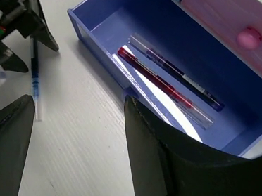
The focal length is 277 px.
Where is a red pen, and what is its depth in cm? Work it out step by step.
Pixel: (156, 78)
Opposite edges: (119, 50), (210, 125)
Size in the image = sqrt((210 - 119)^2 + (125 - 50)^2) = 118 px
Physical size ≈ 14.3 cm
Depth = focal length * physical size / size in the image = 277 * 14.3 / 118 = 33.6 cm
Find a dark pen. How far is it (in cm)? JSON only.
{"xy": [179, 74], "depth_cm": 34.3}
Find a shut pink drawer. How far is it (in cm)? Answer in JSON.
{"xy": [239, 33], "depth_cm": 23.9}
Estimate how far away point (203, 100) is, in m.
0.333
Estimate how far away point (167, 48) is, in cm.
35.8
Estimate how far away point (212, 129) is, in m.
0.321
